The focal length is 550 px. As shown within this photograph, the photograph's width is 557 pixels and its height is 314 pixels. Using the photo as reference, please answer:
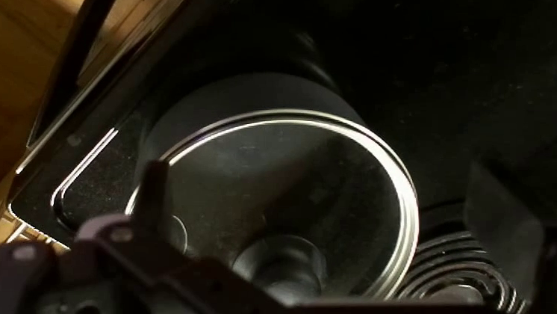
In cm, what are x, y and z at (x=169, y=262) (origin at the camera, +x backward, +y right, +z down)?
(-10.3, -2.1, 2.0)

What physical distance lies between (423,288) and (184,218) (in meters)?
0.27

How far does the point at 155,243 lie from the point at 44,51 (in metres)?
1.26

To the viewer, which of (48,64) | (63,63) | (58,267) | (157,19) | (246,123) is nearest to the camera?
(58,267)

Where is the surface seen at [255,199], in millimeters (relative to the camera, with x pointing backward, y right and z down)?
(-428, -18, 33)

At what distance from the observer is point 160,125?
37.4 cm

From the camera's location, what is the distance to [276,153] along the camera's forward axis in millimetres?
406

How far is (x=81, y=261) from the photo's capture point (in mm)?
111

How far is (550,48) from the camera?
1.467 ft

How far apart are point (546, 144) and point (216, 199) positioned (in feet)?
0.95

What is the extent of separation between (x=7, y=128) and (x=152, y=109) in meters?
1.08

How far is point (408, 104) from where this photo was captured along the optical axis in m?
0.45

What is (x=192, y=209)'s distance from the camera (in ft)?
1.38

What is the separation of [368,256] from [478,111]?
158 mm

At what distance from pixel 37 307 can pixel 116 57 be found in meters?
0.34

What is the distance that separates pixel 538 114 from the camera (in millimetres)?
478

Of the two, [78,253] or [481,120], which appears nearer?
[78,253]

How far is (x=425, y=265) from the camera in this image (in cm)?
54.3

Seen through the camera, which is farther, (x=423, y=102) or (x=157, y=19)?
(x=423, y=102)

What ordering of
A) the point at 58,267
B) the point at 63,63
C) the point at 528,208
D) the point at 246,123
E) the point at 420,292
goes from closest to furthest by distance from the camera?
the point at 58,267
the point at 528,208
the point at 246,123
the point at 63,63
the point at 420,292

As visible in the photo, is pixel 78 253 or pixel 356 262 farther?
pixel 356 262

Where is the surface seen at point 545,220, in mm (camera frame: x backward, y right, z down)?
(-134, 61, 14)

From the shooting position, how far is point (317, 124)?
0.32m
